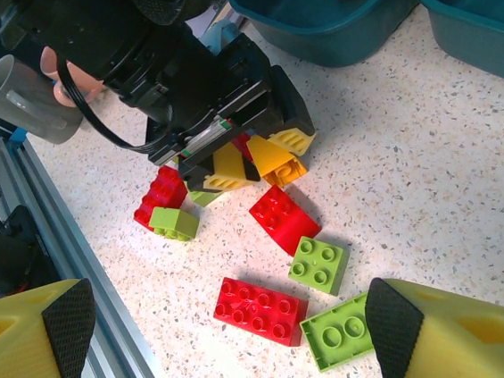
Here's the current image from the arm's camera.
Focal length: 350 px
- Side offset from my fingertips to the light green brick at (319,262) (centimeters)? Answer in a sentence.
- The horizontal offset in the image from the tool tip to the light green brick at (319,262) is 6.3 centimeters to the right.
- How far past the fingertips, in the pointing direction, is the light green brick at (319,262) (centimeters)? Answer in a sentence.
- Measured along the approach axis, the fingertips are short of the light green brick at (319,262) by 11.8 centimeters.
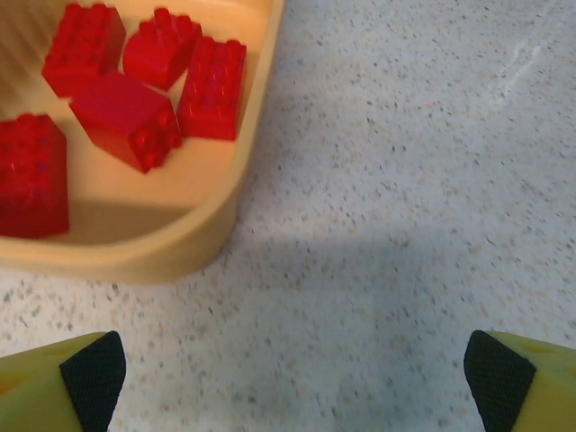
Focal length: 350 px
- Side offset from my fingertips to the red lego at (85,51) (centimeters)? Answer in a sentence.
- The horizontal offset in the image from the tool tip to the red lego at (85,51) is 12.2 centimeters to the left.
- How far past the fingertips, in the pointing direction, is the red lego at (85,51) (centimeters)? Answer in a sentence.
- Measured along the approach axis, the fingertips are short of the red lego at (85,51) by 15.9 centimeters.
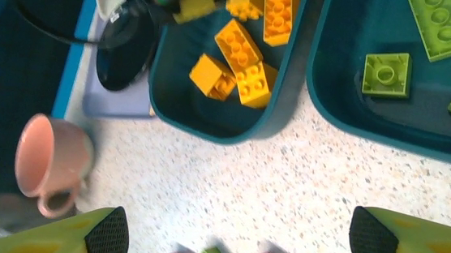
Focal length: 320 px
- Side offset from my fingertips to the green brick at (444,25) (centimeters)? Answer in a sentence.
- The horizontal offset in the image from the tool tip to the green brick at (444,25) is 15.9 centimeters to the right.
- How far past the fingertips, in the pointing direction, is the green brick at (444,25) (centimeters)? Answer in a sentence.
- Measured along the approach axis, the fingertips are short of the green brick at (444,25) by 17.5 centimeters.
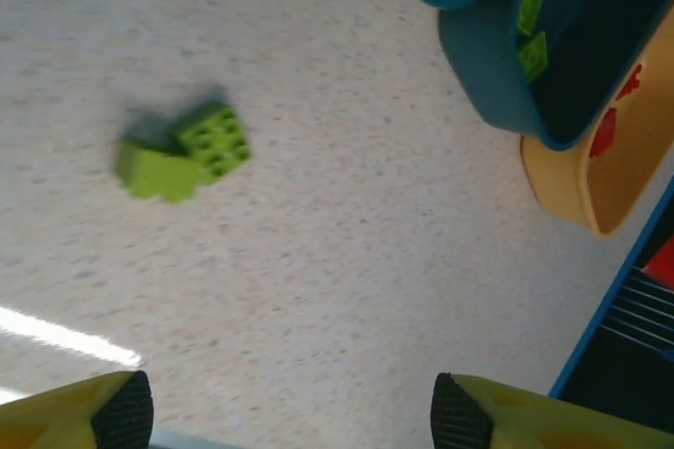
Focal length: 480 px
- Side offset from my fingertips to the light green lego at (533,54) (centimeters)? Answer in a sentence.
- The horizontal offset in the image from the tool tip to the light green lego at (533,54) is 19.7 centimeters to the right.
- How far past the fingertips, in the pointing direction, is the light green lego at (533,54) (centimeters)? Answer in a sentence.
- Measured along the approach axis, the fingertips are short of the light green lego at (533,54) by 34.4 centimeters.
